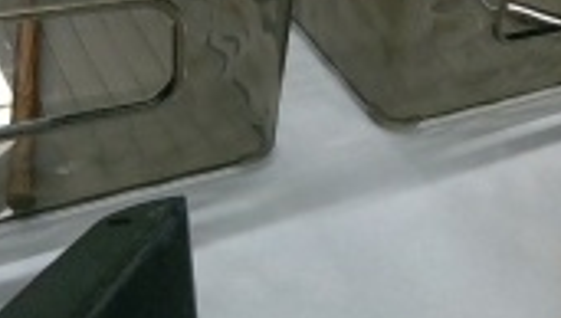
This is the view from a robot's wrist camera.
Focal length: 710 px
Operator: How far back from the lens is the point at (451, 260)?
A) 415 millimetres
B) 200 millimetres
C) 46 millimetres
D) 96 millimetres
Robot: B
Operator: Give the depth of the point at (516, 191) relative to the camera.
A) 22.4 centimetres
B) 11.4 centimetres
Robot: A
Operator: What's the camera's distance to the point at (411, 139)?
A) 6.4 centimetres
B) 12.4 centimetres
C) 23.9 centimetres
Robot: C
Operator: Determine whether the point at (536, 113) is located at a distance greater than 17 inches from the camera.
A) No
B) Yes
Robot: A
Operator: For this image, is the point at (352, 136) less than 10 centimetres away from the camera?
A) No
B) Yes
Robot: A
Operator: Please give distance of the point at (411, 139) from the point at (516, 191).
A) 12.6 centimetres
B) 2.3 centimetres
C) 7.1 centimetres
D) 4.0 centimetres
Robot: D
